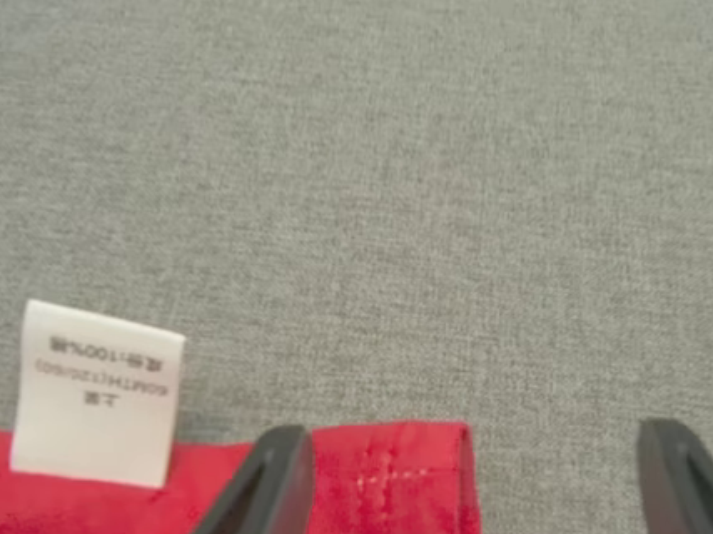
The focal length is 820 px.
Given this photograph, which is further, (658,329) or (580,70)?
(580,70)

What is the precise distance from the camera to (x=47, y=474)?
159 mm

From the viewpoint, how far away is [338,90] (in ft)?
0.73

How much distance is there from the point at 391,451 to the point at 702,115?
0.13 meters

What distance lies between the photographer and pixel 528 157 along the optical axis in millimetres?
208

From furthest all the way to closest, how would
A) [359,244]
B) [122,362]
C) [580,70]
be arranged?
1. [580,70]
2. [359,244]
3. [122,362]

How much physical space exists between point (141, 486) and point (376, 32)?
0.471 ft

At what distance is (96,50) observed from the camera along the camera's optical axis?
23.5 cm

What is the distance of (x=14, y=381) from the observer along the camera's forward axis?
171mm

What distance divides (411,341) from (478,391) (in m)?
0.02

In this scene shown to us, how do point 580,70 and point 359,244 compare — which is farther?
point 580,70

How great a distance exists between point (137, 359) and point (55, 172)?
0.253ft

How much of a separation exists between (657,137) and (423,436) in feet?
0.36

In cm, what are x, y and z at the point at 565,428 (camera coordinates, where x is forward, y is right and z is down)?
(16.2, 4.3, 3.3)

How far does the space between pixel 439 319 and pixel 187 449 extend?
0.195ft

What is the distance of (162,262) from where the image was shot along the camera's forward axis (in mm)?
188

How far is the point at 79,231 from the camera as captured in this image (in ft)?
0.64

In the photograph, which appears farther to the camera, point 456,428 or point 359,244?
point 359,244

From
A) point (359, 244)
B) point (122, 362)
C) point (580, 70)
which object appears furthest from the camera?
point (580, 70)

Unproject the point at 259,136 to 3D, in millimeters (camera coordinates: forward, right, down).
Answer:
(213, -23, -32)

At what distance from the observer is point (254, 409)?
6.52 inches

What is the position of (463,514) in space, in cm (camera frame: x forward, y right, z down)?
(14.7, 2.0, 4.6)

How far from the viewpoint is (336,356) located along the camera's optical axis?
0.17 metres
